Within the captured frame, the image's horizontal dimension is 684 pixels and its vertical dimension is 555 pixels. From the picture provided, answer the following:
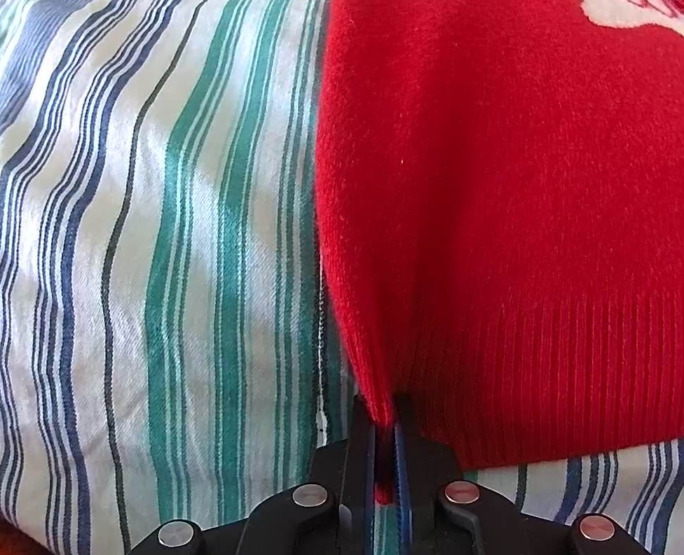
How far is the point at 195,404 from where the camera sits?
0.104 metres

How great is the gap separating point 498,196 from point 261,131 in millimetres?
73

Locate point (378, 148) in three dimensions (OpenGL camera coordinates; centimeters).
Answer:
(0.9, 3.5, -11.3)

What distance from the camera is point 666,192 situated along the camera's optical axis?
0.361 ft

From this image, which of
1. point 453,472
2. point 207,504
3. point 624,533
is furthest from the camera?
point 207,504

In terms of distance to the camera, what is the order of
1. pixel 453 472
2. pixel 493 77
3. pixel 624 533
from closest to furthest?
pixel 624 533 → pixel 453 472 → pixel 493 77

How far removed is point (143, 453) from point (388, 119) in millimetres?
116

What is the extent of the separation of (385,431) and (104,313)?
0.083 meters

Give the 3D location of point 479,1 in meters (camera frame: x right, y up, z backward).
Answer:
(0.053, 0.113, -0.142)

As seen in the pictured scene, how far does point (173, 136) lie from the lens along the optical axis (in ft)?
0.416

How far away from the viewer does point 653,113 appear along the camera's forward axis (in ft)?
0.392

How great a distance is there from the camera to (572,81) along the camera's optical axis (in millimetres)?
125

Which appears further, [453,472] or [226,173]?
[226,173]

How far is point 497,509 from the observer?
6.6cm

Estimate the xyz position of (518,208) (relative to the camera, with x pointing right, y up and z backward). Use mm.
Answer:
(49, 20, -112)

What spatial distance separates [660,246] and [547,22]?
10.2 cm

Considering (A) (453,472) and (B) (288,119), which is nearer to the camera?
(A) (453,472)

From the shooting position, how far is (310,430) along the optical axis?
103 mm

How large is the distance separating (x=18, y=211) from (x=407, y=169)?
5.21 inches

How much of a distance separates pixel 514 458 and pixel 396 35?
136 mm

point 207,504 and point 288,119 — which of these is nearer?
point 207,504

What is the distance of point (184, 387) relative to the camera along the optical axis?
0.344 ft

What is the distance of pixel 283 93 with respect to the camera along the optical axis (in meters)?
0.132
